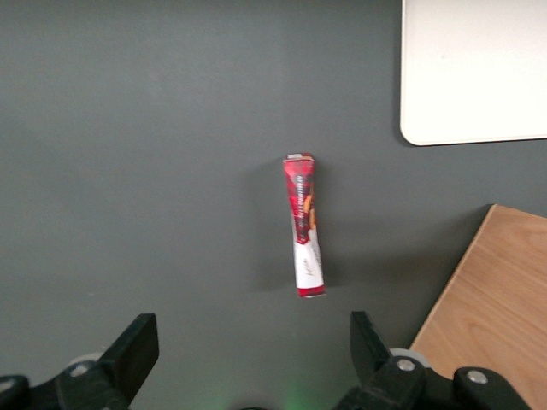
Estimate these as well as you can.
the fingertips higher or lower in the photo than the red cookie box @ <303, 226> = lower
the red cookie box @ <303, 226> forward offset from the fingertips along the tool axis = 30.9 cm
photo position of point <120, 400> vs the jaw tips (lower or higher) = lower
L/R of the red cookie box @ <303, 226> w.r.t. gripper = right
